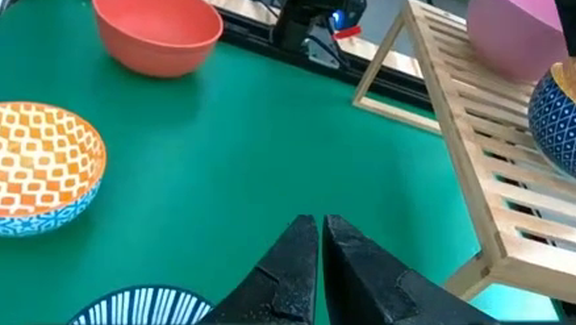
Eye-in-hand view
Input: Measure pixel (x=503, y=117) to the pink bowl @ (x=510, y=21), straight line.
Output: about 10.1 centimeters
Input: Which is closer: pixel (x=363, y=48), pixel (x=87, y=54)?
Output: pixel (x=87, y=54)
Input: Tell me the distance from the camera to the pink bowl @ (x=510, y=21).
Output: about 41.1 centimeters
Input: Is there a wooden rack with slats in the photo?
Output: Yes, on the right.
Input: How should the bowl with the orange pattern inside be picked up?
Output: Grip it gently by the rim and keep it level as you lift.
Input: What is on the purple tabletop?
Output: The tabletop is green, not purple, and it has bowls and a wooden rack on it.
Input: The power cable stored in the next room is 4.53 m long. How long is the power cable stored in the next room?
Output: The power cable stored in the next room is 4.53 m long.
